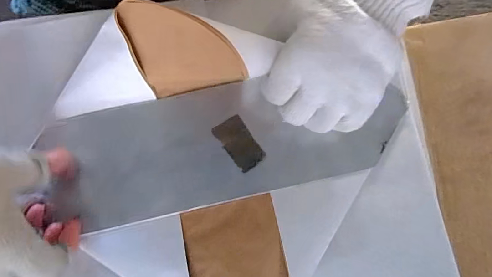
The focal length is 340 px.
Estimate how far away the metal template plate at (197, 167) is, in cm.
28.5
